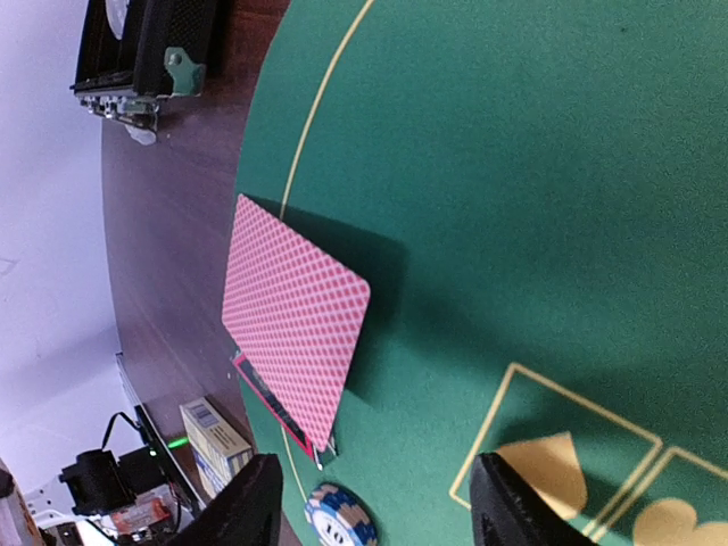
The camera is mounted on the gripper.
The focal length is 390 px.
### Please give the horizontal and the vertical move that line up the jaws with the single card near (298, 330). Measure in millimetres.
Left 25 mm, up 20 mm.

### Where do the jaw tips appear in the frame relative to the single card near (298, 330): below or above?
Below.

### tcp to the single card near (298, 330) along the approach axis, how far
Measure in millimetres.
Approx. 42 mm.

